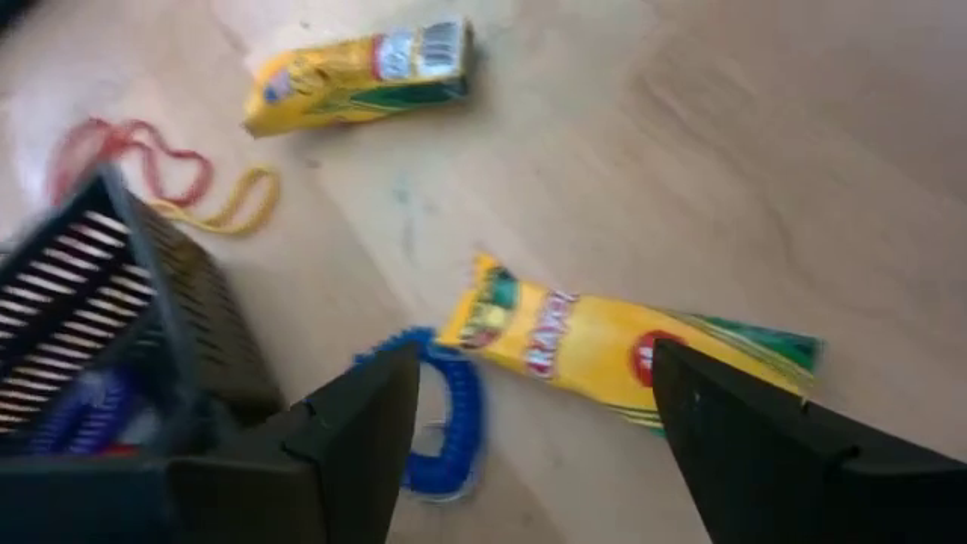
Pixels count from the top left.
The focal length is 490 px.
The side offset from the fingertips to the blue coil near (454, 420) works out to 2.0 centimeters left.
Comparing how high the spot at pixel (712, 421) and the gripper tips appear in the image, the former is lower.
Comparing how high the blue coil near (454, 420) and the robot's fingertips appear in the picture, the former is lower.
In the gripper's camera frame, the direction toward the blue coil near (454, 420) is down.
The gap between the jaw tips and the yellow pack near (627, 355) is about 2.7 centimeters.
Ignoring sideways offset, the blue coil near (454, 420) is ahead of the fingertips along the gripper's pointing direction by 2.8 centimeters.
